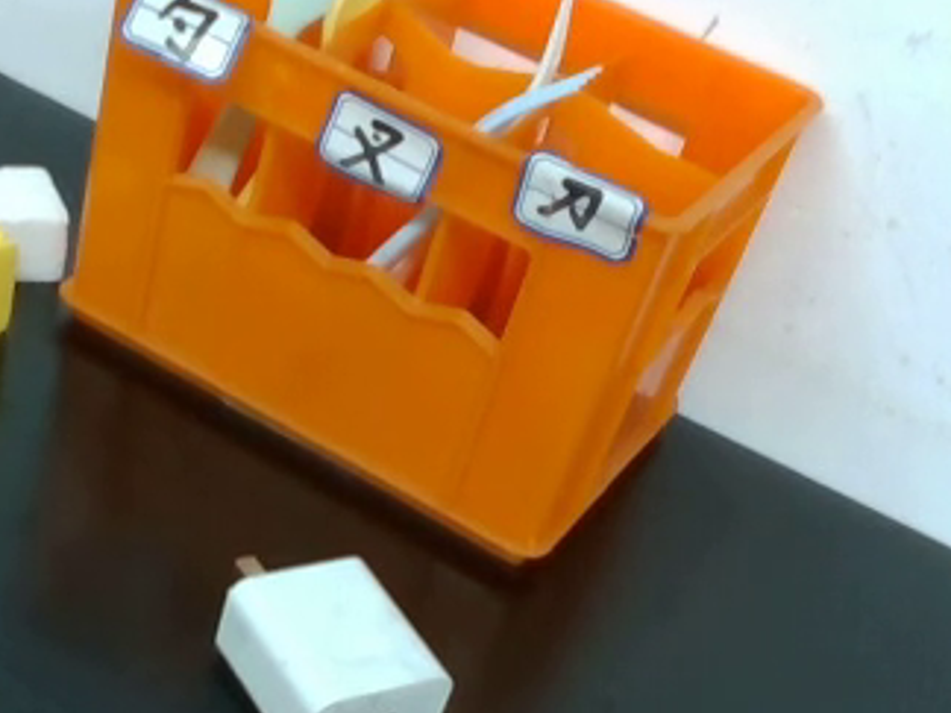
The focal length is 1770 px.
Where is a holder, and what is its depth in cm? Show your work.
Pixel: (339, 350)
Edge pixels: (110, 45), (701, 348)
Span in the image = sqrt((701 - 110)^2 + (348 - 45)^2) = 664 px
Real span: about 22.2 cm
Distance from the camera = focal length * real span / span in the image = 1770 * 22.2 / 664 = 59.2 cm
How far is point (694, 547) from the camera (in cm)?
60.3
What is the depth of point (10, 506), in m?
0.535
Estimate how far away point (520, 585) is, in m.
0.567
